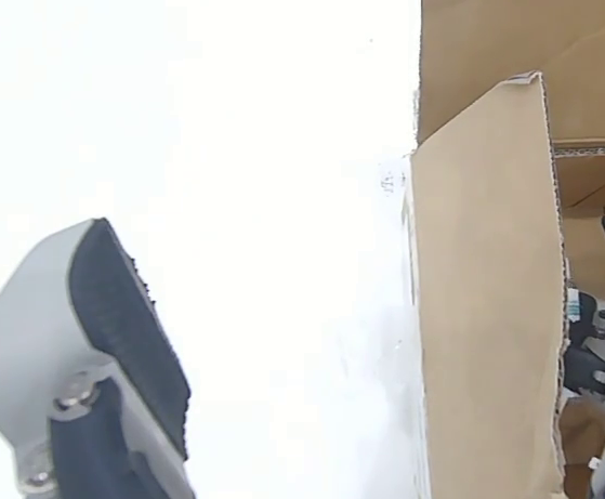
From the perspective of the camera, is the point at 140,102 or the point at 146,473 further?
the point at 140,102

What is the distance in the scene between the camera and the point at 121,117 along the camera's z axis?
1.655 feet

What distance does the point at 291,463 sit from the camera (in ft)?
1.455

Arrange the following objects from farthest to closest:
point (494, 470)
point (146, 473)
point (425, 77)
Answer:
1. point (425, 77)
2. point (494, 470)
3. point (146, 473)

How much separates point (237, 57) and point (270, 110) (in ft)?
0.205

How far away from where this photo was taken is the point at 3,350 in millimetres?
94

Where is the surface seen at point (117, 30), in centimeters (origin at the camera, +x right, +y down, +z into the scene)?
(-17.7, -21.0, 51.8)

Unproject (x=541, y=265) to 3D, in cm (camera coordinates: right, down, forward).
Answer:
(8.5, 0.6, 17.5)

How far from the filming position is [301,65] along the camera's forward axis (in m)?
0.491

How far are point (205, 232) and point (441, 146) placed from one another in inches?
10.93

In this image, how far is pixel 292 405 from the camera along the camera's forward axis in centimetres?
45.0

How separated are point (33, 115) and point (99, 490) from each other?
1.698 feet

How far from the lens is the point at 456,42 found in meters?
0.247

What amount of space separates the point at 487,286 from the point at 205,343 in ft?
1.016

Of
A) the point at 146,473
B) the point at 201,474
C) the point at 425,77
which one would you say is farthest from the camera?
the point at 201,474

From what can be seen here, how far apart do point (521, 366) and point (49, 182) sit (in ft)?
1.501

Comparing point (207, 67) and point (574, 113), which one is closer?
point (574, 113)

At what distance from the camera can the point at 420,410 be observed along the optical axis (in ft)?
1.426

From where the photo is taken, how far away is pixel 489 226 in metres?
0.208

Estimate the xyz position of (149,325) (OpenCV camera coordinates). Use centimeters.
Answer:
(-3.2, 1.6, 11.5)

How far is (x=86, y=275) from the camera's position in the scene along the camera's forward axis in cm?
10.3

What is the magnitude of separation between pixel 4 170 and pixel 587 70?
0.497 meters

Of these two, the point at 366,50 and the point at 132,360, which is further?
the point at 366,50
